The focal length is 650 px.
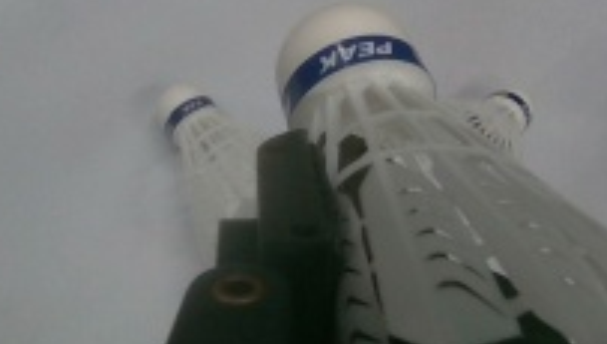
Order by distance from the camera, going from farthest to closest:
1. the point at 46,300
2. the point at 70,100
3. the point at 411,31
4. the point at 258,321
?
1. the point at 411,31
2. the point at 70,100
3. the point at 46,300
4. the point at 258,321

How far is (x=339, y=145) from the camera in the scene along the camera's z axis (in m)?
0.100

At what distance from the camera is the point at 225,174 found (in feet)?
0.838

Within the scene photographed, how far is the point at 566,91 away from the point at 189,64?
22.2 cm

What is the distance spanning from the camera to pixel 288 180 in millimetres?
92

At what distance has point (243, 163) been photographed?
0.258 meters

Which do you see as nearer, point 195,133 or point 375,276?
point 375,276

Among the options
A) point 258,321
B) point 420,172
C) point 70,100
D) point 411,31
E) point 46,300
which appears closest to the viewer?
point 258,321

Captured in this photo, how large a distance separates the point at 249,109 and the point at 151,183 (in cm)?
6.2

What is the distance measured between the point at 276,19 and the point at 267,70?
3.1cm

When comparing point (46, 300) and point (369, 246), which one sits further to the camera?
point (46, 300)

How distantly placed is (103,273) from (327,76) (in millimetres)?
181

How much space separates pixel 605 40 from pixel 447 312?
1.295 feet

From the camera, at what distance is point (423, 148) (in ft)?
0.315

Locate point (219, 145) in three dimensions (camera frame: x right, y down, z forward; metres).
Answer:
(-0.035, -0.011, 0.263)

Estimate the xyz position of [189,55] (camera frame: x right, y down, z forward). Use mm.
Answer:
(-56, -57, 314)

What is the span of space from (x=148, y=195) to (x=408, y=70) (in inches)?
7.42

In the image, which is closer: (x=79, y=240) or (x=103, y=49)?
(x=79, y=240)

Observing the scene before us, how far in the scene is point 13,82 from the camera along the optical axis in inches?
11.02

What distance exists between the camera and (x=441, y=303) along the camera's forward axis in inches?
2.82

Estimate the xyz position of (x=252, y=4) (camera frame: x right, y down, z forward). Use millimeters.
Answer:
(-27, -88, 335)

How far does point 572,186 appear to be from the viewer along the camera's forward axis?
36.6 centimetres

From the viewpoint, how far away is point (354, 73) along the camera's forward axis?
11.9 centimetres
